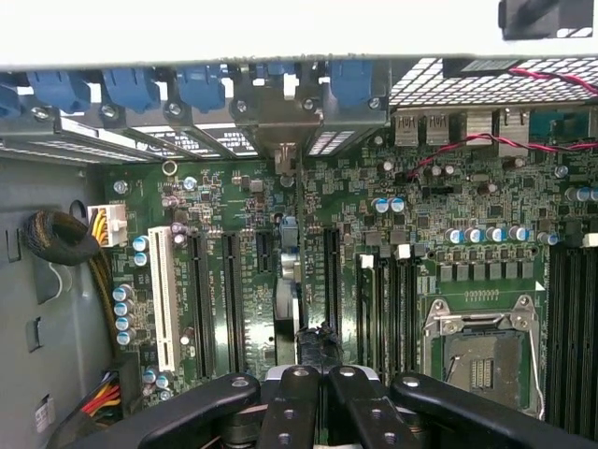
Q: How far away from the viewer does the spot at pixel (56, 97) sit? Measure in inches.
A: Roughly 3.9 inches
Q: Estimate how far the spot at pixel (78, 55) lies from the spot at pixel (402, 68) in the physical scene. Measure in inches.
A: Roughly 3.8 inches
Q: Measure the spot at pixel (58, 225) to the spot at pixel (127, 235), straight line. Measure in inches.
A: Roughly 2.0 inches
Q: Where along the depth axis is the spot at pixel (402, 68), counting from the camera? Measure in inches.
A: Roughly 4.9 inches
